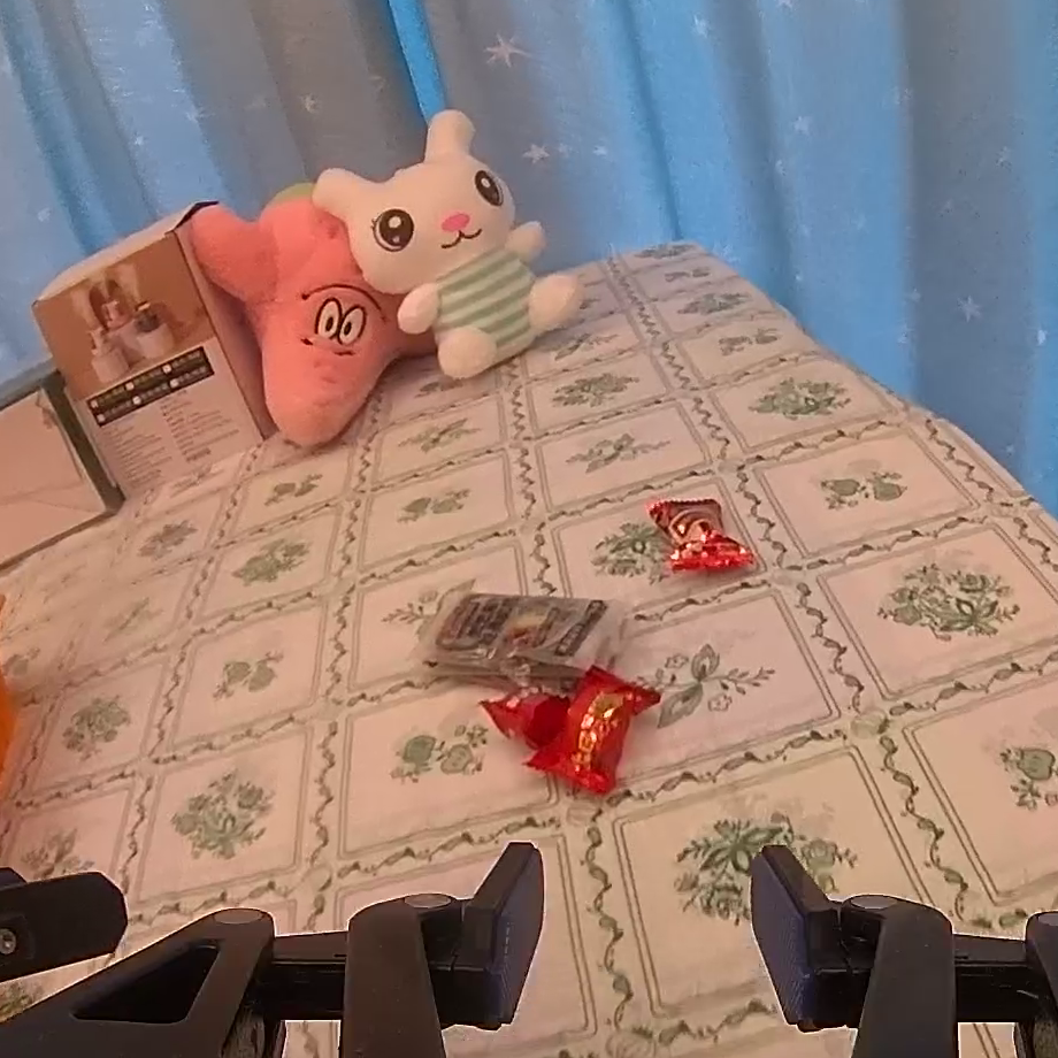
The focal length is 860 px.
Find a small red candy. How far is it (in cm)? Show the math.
Location: (588, 748)
Endpoints: (567, 780), (621, 679)
Size in pixels = sqrt((621 - 567)^2 + (780 - 679)^2) = 115 px
Actual size ≈ 4.1 cm
Depth = focal length * actual size / size in pixels = 860 * 4.1 / 115 = 30.7 cm
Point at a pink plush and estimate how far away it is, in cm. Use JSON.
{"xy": [326, 327], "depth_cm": 55.0}
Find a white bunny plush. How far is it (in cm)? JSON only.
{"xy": [434, 234], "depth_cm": 50.8}
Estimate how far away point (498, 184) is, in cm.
53.2
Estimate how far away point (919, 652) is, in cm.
30.4
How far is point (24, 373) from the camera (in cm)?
54.6
